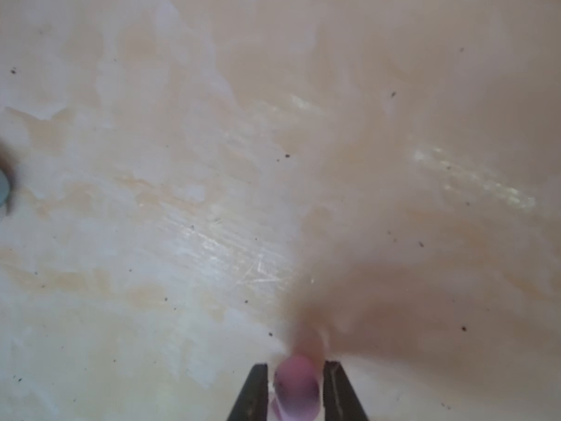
**Question:** fingers to the blurred pink-or-lilac bud at (296, 392) how far
Use centimetres.
**Answer:** around 0.3 cm

